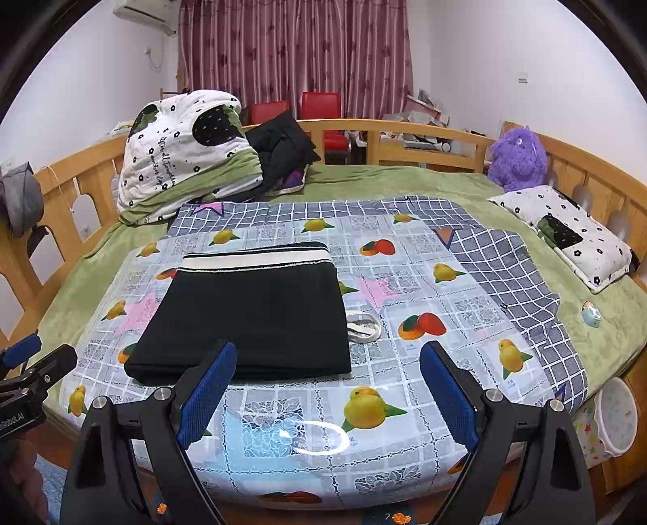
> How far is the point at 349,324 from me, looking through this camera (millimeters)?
389 millimeters
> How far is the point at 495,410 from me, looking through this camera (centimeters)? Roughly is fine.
6 centimeters
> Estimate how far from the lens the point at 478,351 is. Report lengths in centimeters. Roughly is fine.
32 centimeters
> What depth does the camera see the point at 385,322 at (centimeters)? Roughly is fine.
39 centimeters
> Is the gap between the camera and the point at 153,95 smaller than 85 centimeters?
no
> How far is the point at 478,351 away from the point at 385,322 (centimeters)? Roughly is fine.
16 centimeters
